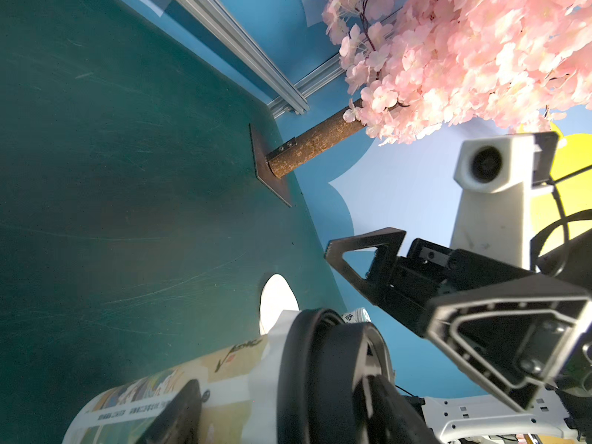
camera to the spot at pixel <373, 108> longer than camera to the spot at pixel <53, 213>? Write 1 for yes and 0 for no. 1
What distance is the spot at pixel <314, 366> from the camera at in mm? 84 mm
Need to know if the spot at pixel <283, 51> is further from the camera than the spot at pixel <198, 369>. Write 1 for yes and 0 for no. 1
